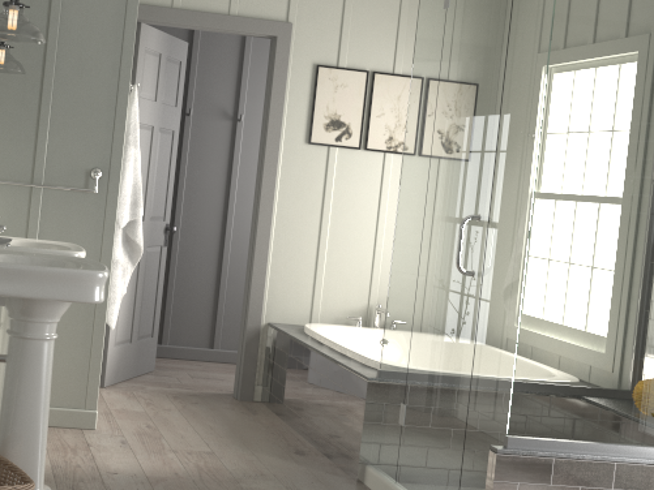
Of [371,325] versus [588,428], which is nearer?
[588,428]

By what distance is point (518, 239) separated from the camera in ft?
13.3

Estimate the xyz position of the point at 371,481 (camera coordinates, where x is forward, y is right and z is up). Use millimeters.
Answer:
(5081, 178, -1010)

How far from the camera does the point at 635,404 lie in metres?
4.15

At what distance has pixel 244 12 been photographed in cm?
656

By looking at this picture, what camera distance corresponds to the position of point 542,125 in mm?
3974

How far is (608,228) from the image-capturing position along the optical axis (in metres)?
4.07

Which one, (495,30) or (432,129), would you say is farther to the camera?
(432,129)

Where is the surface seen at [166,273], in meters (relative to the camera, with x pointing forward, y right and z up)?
(7.86, -1.09, -0.20)

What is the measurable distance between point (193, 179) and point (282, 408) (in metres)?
2.15

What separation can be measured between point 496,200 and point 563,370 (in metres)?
0.63

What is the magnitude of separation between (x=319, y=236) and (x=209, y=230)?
1.36 m

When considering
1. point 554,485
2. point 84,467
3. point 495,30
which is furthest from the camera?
point 84,467

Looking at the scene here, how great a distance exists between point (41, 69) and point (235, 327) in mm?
3189

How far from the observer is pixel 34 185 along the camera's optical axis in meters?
5.24

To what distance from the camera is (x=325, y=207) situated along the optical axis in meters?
6.78

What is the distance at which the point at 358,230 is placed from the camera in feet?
22.5

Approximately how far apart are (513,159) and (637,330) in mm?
701

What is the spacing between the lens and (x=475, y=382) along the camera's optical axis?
168 inches

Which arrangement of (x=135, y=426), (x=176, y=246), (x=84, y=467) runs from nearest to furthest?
(x=84, y=467) → (x=135, y=426) → (x=176, y=246)

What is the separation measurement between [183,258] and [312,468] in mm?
2886

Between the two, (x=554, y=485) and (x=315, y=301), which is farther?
(x=315, y=301)

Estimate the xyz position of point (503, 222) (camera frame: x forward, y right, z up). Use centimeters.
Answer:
(417, 60, 8)
